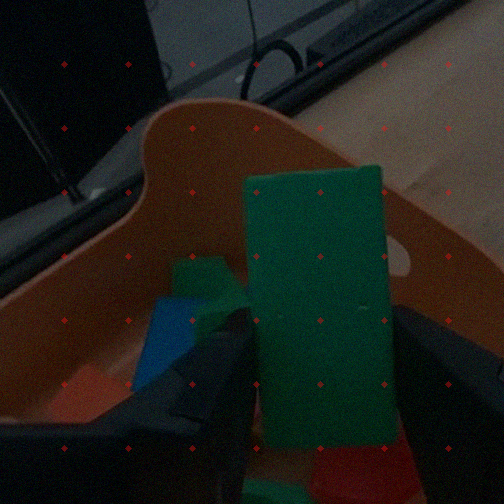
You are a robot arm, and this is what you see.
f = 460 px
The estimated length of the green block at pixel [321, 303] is 6 cm.
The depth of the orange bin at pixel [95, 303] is 23 cm.
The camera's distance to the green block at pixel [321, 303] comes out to 10 cm.
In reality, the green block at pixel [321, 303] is 3 cm wide.
